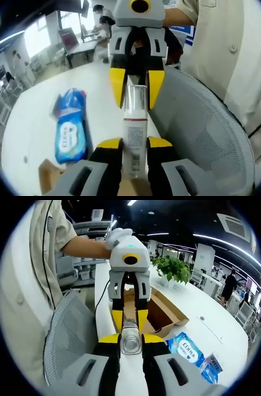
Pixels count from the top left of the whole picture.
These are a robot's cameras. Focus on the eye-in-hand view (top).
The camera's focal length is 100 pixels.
Q: Estimate the camera's range to the surface at (68, 130). Use cm.
A: 26.1 cm
Q: Which sits in front relative to the camera, the surface at (118, 14) or the surface at (96, 130)?
A: the surface at (118, 14)
Q: The surface at (199, 121) is it farther from camera than the surface at (125, 152)?
A: yes
Q: Less than 15 cm from the camera: is that where the surface at (96, 128) is?
A: no
Q: From this vantage point, how far off is the surface at (112, 52) (cm)?
A: 12.5 cm
Q: How far apart, point to point, are the surface at (68, 130) and the surface at (199, 121) (cm)?
A: 38.0 cm
Q: Give the 3D distance separating the surface at (112, 52) and the surface at (125, 152). Use cm.
A: 12.8 cm
